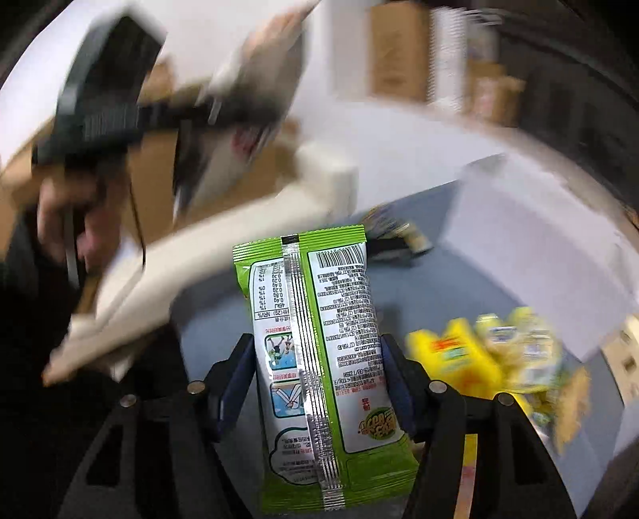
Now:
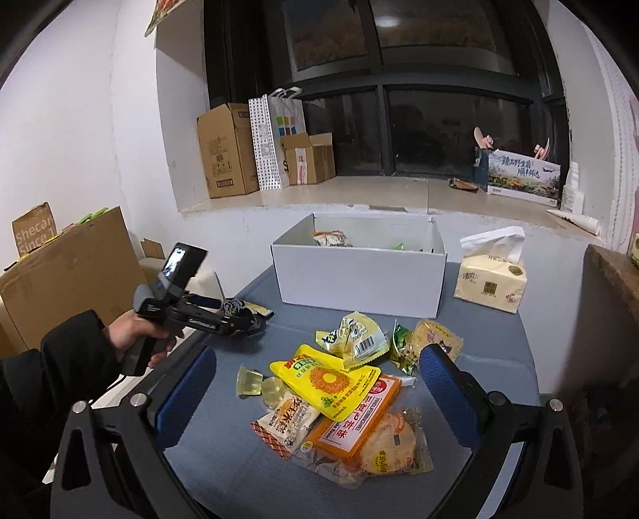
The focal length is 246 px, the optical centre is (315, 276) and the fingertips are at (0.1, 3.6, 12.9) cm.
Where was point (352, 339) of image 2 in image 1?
[527, 356]
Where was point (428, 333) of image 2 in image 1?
[582, 390]
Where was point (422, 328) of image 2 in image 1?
[581, 380]
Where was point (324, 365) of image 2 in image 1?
[480, 371]
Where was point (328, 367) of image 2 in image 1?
[482, 377]
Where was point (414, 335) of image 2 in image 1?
[574, 387]
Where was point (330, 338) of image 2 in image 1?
[498, 333]
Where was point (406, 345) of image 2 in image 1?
[561, 394]
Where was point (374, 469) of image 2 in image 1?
out of view
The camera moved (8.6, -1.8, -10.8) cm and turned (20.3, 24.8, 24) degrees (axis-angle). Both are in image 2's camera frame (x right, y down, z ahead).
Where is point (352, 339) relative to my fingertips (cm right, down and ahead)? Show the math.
Same point in image 1: (527, 356)
Lens distortion: too large to triangulate
Estimated depth ~ 29.0 cm
Right of the camera ~ 4.6 cm
Down from the camera ~ 7.7 cm
From the fingertips = (right, down, depth) - fingertips = (4.6, 7.7, 29.0) - (0.1, 3.6, 12.9) = (4.5, 4.1, 16.1) cm
Between the fingers? no
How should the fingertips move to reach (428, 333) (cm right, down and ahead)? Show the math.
Same point in image 1: (582, 390)
Lens distortion: too large to triangulate
Estimated depth ~ 29.5 cm
Right of the camera ~ 15.0 cm
Down from the camera ~ 7.6 cm
From the fingertips = (right, down, depth) - fingertips = (15.0, 7.6, 29.5) - (0.1, 3.6, 12.9) = (14.9, 4.0, 16.6) cm
Between the fingers? no
